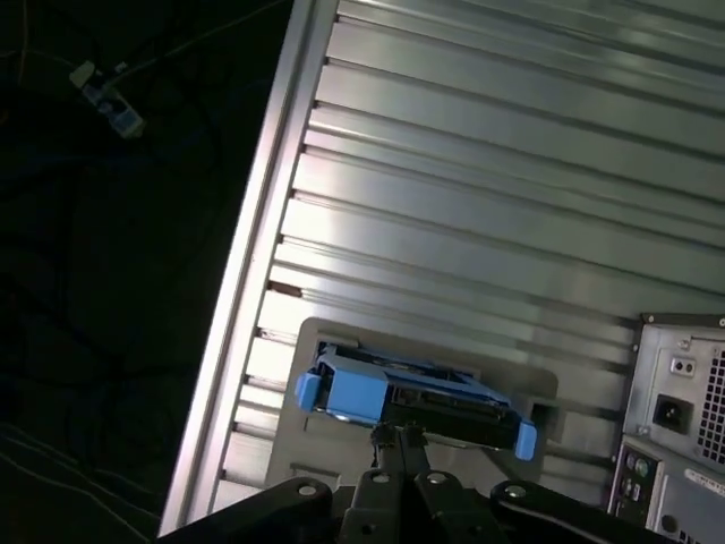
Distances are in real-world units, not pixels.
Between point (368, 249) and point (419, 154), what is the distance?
9.2cm

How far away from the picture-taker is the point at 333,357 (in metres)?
0.251

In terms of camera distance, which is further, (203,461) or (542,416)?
(203,461)

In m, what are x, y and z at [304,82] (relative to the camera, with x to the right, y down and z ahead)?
(-0.050, -0.166, 0.380)

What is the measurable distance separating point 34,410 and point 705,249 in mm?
1433

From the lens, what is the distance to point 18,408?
45.34 inches

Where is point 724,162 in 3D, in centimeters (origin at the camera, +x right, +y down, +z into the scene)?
(31.7, -10.1, 38.8)

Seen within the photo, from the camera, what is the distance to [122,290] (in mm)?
1164

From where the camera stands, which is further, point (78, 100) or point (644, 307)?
point (78, 100)

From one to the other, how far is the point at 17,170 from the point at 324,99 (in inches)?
45.95

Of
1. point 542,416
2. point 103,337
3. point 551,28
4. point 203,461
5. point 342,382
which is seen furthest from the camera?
point 103,337

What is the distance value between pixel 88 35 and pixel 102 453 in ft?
3.640

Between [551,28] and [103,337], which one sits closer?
[551,28]

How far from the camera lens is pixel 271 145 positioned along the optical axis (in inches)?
14.78

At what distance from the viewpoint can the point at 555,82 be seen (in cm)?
38.7

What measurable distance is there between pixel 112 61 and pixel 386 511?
142.6cm

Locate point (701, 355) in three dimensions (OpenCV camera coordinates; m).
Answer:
(0.246, 0.056, 0.321)

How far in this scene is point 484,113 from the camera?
38.4 centimetres

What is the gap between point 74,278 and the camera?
3.799 ft

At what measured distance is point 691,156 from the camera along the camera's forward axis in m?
0.388

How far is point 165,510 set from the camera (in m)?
0.359

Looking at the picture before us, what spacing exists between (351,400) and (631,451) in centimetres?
26.6

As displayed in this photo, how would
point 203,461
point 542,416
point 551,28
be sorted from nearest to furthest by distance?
point 542,416
point 203,461
point 551,28
